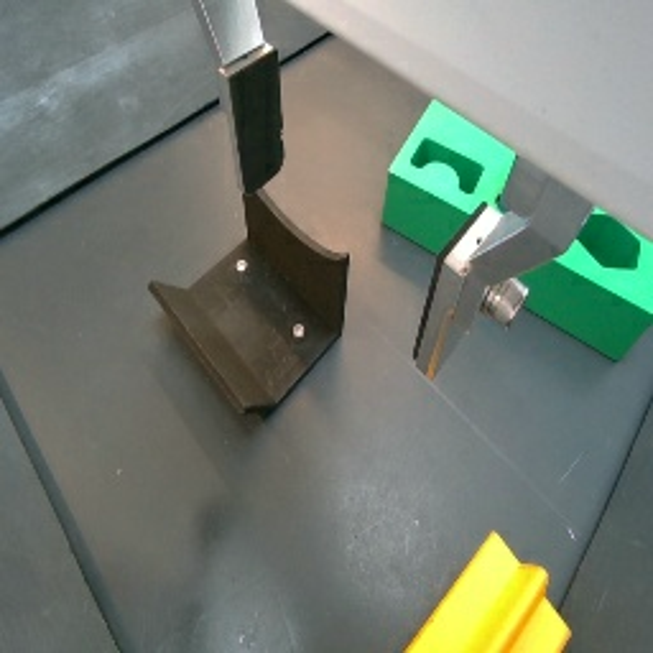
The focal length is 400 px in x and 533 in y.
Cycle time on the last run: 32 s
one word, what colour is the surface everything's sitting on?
Grey
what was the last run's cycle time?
32 s
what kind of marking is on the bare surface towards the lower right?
Thin light scratches
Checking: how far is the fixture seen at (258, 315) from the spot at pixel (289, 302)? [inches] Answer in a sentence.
The estimated distance from the spot at pixel (289, 302) to the fixture seen at (258, 315) is 1 inch.
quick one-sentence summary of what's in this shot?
A gripper's two fingers hang over a dark surface holding a black cradle-shaped part with two screws, a green block with shaped cutouts, and a yellow part at the bottom edge.
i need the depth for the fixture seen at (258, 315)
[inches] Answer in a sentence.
From where the picture was taken, the fixture seen at (258, 315) is about 13 inches away.
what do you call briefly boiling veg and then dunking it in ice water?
Blanching
